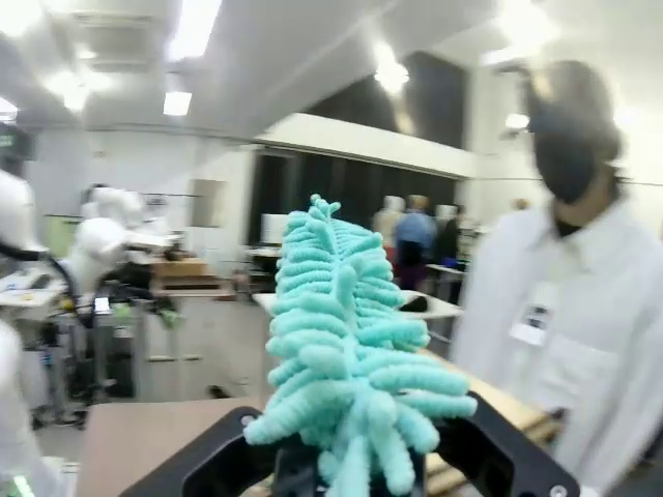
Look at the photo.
range to the spot at pixel x=546, y=149 (feet)	1.8
the spot at pixel x=344, y=69 distance from viewpoint (feet)	9.4
less depth (the spot at pixel x=612, y=107 vs the spot at pixel x=223, y=162)	spot at pixel x=612, y=107
depth at the spot at pixel x=364, y=195 (feet)	23.5
the spot at pixel x=85, y=390 distance to camera (feet)	6.1
est. distance the spot at pixel x=344, y=69 to the spot at pixel x=223, y=162 (feet)	12.0
viewer distance to the spot at pixel x=219, y=100 (feet)	12.5
line length the spot at pixel x=612, y=107 to the spot at pixel x=219, y=100 (feet)	13.2
